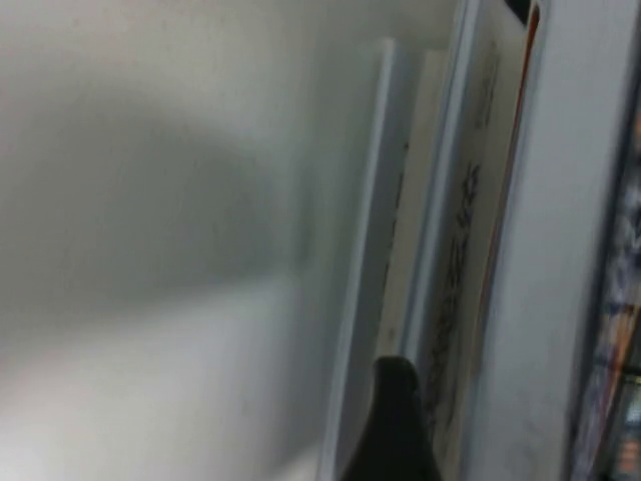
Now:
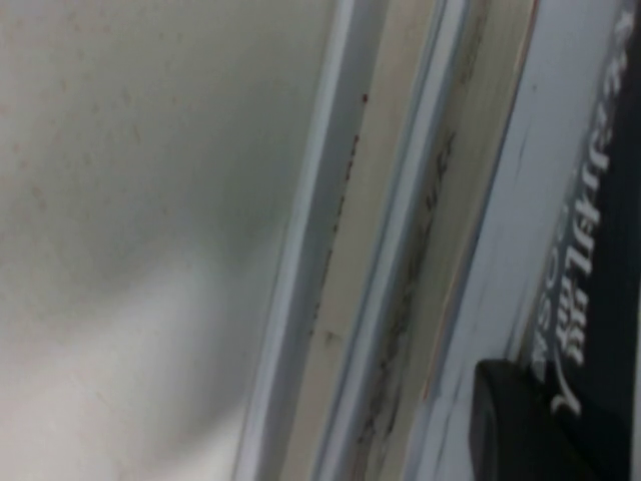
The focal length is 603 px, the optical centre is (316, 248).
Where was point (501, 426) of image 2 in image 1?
on the gripper
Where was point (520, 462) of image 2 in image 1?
on the gripper
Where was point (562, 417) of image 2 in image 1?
on the gripper
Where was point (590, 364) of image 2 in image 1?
moved
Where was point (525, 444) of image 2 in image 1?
on the gripper
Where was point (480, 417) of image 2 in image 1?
on the gripper
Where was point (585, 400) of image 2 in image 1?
on the gripper
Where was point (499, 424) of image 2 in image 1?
on the gripper
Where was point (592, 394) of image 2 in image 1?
on the gripper
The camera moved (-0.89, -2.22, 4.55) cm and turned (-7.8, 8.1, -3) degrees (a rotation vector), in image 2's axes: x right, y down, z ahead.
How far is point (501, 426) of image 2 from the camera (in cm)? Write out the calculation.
In image 1: it moves with the camera, so can't triangulate
Depth ≈ 8.5 cm
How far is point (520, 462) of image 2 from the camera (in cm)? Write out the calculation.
In image 1: it moves with the camera, so can't triangulate
Depth ≈ 7.6 cm
